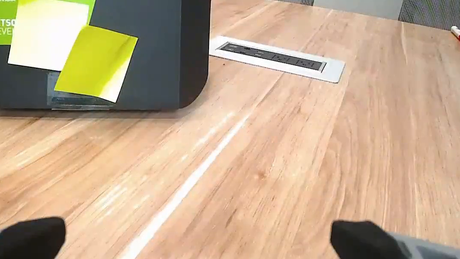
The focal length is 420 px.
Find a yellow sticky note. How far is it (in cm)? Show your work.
Location: (97, 64)
Edges: (85, 95), (108, 29)
Size in the image = sqrt((108 - 85)**2 + (95 - 29)**2) = 70 px
Actual size ~ 7.6 cm
Depth = focal length * actual size / size in the image = 420 * 7.6 / 70 = 45.6 cm
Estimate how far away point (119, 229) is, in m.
0.32
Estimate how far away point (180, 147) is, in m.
0.43
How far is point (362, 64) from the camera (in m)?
0.73
